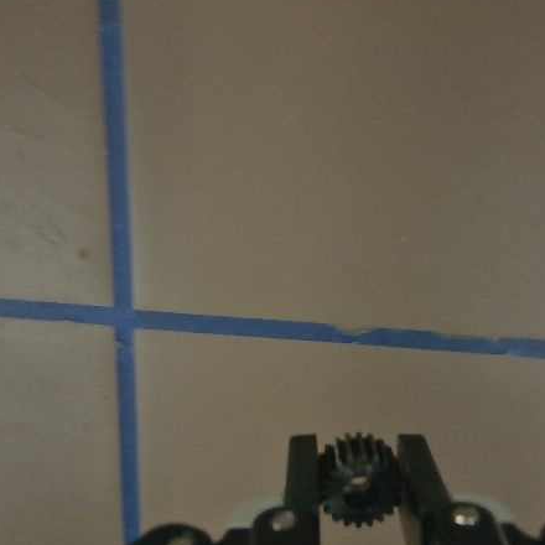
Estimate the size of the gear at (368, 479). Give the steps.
True size ≈ 1.7 cm
Opposite edges: (324, 481), (400, 479)
Size in pixels = √((400 − 324)² + (481 − 479)²) = 76 px
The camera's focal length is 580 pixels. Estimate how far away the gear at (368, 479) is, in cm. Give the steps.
Distance = focal length × true size / size in pixels = 580 × 1.7 / 76 = 13.0 cm
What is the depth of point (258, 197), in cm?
27.1
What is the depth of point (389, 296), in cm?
28.2
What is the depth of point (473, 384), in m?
0.293
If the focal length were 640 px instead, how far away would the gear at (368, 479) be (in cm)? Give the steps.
Distance = focal length × true size / size in pixels = 640 × 1.7 / 76 = 14.3 cm
